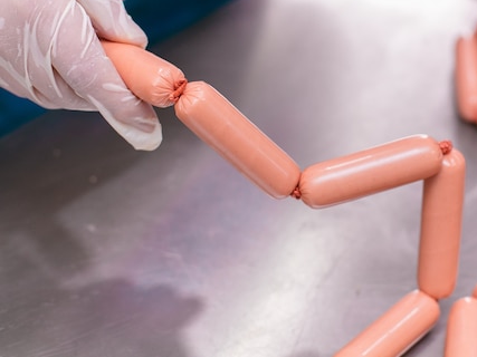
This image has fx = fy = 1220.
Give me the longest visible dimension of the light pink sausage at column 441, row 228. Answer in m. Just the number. 0.097
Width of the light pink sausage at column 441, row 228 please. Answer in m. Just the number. 0.026
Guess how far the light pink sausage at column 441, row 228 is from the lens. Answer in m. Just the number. 0.787
